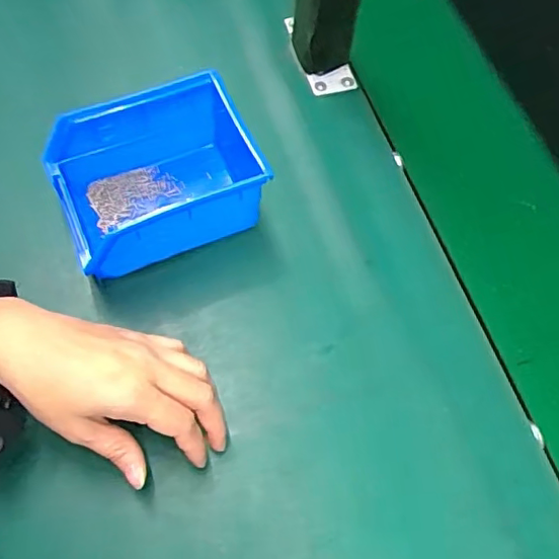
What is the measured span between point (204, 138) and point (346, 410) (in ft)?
0.786

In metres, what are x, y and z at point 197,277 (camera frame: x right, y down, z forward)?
(-0.060, -0.001, 0.440)

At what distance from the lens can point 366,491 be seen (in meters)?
0.375

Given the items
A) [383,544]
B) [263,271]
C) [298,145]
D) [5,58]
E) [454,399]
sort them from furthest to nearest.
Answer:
1. [5,58]
2. [298,145]
3. [263,271]
4. [454,399]
5. [383,544]

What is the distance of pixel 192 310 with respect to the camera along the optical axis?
1.396 feet

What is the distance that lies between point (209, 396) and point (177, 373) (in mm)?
24

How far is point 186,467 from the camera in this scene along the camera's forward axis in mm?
380

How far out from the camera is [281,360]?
0.416 m

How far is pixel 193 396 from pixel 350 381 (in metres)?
0.115

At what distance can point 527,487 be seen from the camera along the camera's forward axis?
37.3 centimetres

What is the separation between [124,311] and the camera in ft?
1.387

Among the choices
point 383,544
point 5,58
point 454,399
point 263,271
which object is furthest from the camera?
point 5,58

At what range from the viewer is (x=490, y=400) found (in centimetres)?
40.5

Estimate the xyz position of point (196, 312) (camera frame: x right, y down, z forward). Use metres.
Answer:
(-0.059, 0.024, 0.425)

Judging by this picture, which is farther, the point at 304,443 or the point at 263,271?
the point at 263,271

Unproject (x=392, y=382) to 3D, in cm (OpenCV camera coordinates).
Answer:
(7.8, 7.1, 41.0)

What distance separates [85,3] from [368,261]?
42.6 centimetres

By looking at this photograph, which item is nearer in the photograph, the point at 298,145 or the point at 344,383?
the point at 344,383

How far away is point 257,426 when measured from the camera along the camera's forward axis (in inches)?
15.55

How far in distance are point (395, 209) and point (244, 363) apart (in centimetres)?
17.8

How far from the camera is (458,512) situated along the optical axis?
0.368m

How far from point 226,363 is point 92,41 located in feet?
1.399

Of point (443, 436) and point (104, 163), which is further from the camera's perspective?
point (104, 163)
